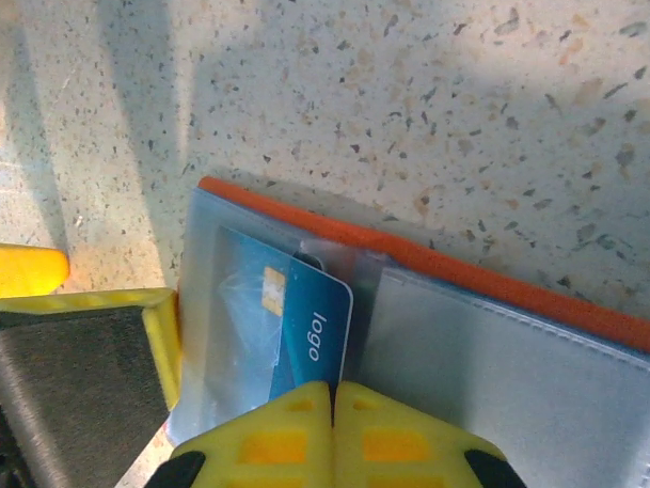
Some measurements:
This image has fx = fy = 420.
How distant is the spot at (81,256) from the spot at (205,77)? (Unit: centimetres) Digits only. 11.5
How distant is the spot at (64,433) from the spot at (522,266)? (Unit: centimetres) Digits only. 11.1
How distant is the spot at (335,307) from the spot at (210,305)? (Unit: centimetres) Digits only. 5.5
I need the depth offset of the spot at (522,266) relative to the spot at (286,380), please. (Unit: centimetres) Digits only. -2.5
